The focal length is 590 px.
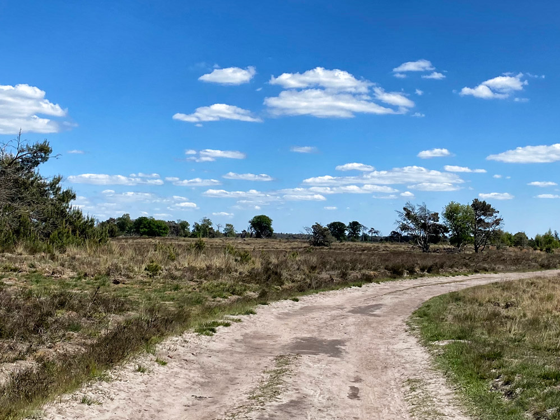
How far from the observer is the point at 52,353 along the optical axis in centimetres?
1505

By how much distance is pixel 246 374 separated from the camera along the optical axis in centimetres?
1490

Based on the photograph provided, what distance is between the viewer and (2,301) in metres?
20.1

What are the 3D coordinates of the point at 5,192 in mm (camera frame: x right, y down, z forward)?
(-18889, -1298, 42847)

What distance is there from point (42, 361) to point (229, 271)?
872 inches

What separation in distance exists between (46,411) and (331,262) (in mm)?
35994

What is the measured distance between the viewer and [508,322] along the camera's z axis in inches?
848

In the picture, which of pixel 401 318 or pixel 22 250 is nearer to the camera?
pixel 401 318

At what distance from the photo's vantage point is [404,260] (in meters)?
52.7

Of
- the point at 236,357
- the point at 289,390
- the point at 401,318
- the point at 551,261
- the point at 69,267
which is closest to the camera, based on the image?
the point at 289,390

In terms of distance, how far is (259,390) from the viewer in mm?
13345

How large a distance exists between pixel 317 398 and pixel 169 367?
382 centimetres

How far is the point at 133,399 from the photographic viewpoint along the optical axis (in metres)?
12.1

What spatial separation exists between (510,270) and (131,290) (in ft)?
132

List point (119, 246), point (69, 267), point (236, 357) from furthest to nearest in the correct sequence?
1. point (119, 246)
2. point (69, 267)
3. point (236, 357)

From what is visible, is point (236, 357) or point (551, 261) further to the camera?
point (551, 261)

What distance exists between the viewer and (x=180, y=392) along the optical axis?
13.1 metres

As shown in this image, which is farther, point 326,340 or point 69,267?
point 69,267

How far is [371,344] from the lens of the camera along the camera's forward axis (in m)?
19.2

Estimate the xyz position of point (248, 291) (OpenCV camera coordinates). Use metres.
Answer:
(-1.45, 3.95, 29.63)

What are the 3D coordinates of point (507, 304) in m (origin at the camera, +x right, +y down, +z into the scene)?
(10.66, 4.41, 27.17)

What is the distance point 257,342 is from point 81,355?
5996 mm

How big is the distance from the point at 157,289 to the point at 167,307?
5.62 m
